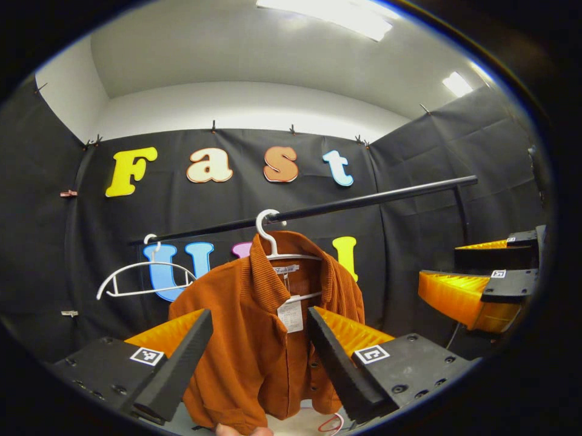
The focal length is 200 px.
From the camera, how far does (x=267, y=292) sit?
288 millimetres

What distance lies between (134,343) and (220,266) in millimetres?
242

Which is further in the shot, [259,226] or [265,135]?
[265,135]

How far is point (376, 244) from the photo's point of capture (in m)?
1.146

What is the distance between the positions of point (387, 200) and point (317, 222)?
73.8 cm

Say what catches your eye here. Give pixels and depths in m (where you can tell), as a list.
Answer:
- black rail (355, 203): 0.322 m
- orange jacket (259, 339): 0.270 m
- white hanger (272, 241)

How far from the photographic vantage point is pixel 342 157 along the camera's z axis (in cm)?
124.7

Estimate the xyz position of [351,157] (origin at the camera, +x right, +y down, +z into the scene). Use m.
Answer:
(0.443, -0.485, 1.276)

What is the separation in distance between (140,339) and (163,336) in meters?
0.015

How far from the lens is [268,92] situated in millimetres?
1866

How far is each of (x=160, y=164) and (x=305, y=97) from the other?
2.058m

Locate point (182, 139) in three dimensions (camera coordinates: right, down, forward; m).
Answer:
(-0.607, -0.533, 0.915)

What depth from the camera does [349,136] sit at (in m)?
1.404

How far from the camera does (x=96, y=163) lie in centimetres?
64.1

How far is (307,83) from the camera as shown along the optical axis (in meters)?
2.031

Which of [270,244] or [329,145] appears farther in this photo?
[329,145]

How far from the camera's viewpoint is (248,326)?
0.904 ft

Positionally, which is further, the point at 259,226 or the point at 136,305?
the point at 136,305
